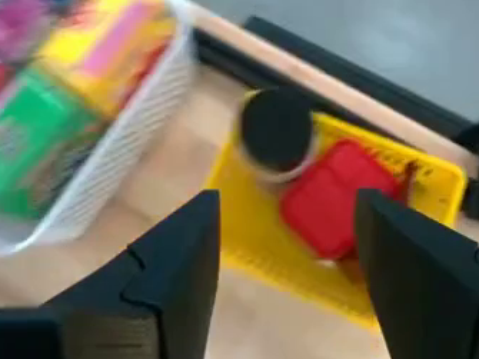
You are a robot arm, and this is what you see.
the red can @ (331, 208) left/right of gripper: Right
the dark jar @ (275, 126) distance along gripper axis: 13.6 centimetres
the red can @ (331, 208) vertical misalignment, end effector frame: Down 7.5 centimetres
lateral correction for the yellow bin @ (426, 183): Right
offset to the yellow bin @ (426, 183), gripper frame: Right 11.0 centimetres, then down 8.9 centimetres, then forward 19.5 centimetres
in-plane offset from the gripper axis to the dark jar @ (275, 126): Right 0.1 centimetres, then down 2.6 centimetres
